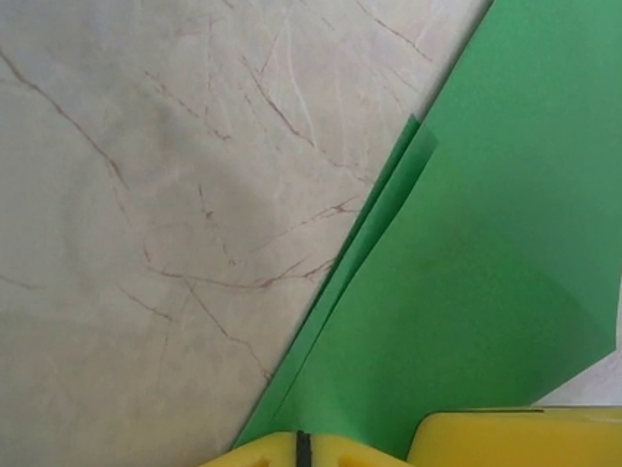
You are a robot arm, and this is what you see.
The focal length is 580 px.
<question>How far is pixel (399, 414) from me, looking through this camera?</question>
<answer>Maybe 110 mm.</answer>
<question>How much deeper does pixel (559, 33) sit in the image than pixel (272, 84)?</question>
<answer>Roughly 57 mm.</answer>
<question>I'm trying to tell which is farther from the camera, pixel (512, 344) or pixel (109, 193).</question>
<answer>It's pixel (512, 344).</answer>
